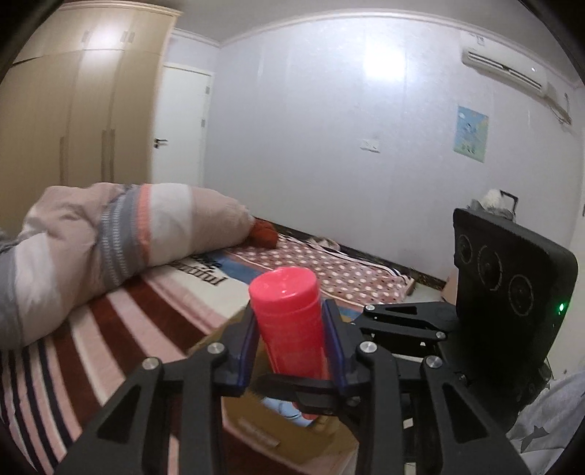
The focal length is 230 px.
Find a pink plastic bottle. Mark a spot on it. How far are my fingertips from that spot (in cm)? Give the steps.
Where the fingertips would meet: at (291, 305), depth ~ 13.1 cm
Pink plastic bottle: at (291, 322), depth ~ 9.2 cm
Ahead = object depth - fingertip depth = 9.2 - 13.1 = -3.9 cm
Right of the fingertips ~ 0.0 cm
Down from the fingertips ~ -0.3 cm
Straight-line distance = sqrt(ahead**2 + right**2 + down**2) = sqrt((-3.9)**2 + 0.0**2 + (-0.3)**2) = 3.9 cm
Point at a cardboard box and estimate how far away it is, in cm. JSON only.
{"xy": [289, 435], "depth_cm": 17.2}
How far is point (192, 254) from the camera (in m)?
0.738
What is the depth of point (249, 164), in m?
2.403
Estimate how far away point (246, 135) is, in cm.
229.6
